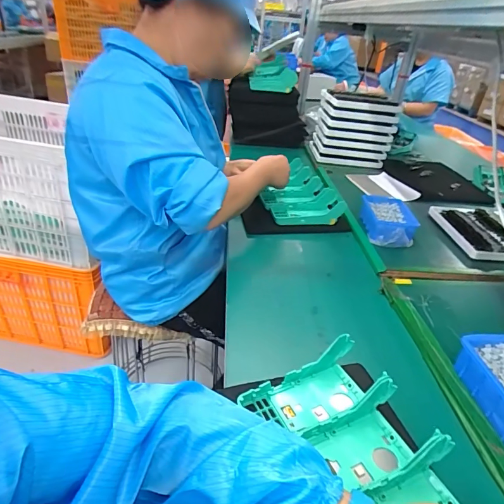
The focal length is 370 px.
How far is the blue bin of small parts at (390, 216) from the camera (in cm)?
86.6
